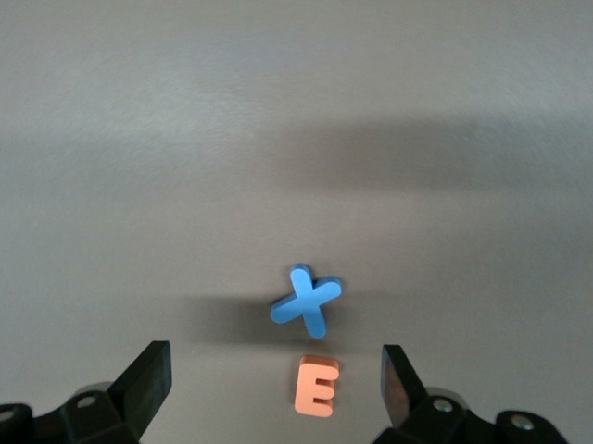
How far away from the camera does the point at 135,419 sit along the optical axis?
0.118m

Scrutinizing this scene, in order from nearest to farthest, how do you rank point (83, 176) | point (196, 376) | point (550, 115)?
point (550, 115) < point (83, 176) < point (196, 376)

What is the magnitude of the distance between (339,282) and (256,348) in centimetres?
5.9

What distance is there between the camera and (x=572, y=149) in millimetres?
157

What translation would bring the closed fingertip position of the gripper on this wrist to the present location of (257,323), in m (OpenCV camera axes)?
(-0.012, -0.011, 0.024)

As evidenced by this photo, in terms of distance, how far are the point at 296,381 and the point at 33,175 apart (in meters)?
0.172

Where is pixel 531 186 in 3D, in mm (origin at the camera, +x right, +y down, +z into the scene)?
(106, -18, 162)

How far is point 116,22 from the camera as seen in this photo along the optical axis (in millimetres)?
157

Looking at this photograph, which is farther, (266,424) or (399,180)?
(266,424)

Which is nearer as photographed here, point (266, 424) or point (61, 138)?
point (61, 138)

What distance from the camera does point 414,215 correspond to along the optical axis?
0.554 feet

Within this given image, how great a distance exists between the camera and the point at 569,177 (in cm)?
16.0

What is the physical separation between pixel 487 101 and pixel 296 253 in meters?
0.110

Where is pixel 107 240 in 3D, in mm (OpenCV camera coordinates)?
(-98, 7, 182)

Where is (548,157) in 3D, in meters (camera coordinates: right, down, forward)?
(0.111, -0.031, 0.159)

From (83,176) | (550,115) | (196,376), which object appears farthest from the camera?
(196,376)

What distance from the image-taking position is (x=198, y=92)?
162 millimetres

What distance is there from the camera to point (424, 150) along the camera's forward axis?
162mm

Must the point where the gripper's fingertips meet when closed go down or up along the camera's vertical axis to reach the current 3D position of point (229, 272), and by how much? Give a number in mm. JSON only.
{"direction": "up", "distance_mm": 39}

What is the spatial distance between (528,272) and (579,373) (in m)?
0.064

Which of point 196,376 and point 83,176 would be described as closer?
point 83,176

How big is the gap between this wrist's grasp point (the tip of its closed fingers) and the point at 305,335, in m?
0.028

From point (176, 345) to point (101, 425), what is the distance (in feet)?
0.345

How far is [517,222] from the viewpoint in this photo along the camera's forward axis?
0.547ft

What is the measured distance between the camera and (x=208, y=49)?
0.157 metres

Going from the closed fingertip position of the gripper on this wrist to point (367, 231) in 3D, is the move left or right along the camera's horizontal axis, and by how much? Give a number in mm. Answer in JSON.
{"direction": "right", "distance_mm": 43}
